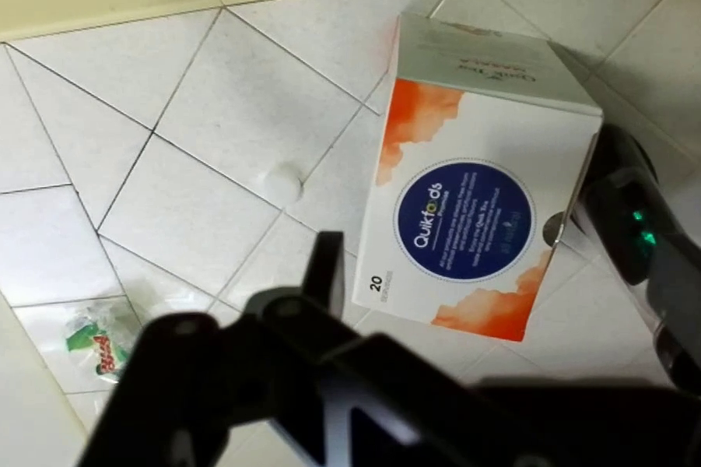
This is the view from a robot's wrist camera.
Determine the physical width of the blue circle. Tell me briefly. Somewhere near 7 cm.
